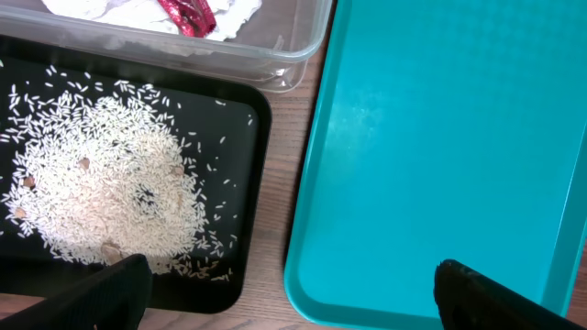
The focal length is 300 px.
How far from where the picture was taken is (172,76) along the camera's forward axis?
238mm

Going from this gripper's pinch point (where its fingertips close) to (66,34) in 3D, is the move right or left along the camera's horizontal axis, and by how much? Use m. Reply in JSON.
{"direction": "left", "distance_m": 0.133}

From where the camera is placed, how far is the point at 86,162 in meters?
0.256

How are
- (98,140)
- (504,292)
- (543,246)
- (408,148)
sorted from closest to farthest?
(504,292), (98,140), (408,148), (543,246)

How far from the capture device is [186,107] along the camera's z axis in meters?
0.263

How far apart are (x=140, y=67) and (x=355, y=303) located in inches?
11.41

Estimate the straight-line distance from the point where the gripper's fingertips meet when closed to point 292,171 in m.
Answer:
0.190

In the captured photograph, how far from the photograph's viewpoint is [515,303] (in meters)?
0.065

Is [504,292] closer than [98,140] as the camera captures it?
Yes

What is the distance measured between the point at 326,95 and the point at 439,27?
133 millimetres

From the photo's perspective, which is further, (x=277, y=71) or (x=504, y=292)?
(x=277, y=71)

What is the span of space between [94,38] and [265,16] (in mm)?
137

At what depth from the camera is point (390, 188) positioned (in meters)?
0.293

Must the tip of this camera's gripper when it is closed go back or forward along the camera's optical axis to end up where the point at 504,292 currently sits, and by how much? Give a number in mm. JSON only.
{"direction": "back", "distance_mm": 25}

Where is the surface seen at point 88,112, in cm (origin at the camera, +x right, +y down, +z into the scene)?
(-17.6, -4.6, 25.3)

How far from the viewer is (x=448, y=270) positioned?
0.088 metres

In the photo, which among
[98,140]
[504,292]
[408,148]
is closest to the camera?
[504,292]

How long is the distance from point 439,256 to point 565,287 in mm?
141

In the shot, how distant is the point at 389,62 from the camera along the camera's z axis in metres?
0.283

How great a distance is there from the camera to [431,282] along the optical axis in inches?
12.07

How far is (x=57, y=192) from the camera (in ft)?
0.835

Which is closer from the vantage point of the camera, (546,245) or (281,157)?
(281,157)

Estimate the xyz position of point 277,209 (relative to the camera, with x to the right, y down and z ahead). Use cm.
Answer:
(-1.6, 4.1, 28.4)

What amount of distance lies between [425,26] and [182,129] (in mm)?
248

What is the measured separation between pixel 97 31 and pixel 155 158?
124 mm

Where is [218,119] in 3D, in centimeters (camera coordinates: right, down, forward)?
(-6.8, -4.2, 26.8)

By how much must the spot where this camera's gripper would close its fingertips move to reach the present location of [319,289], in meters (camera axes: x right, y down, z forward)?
(0.026, 0.088, 0.198)
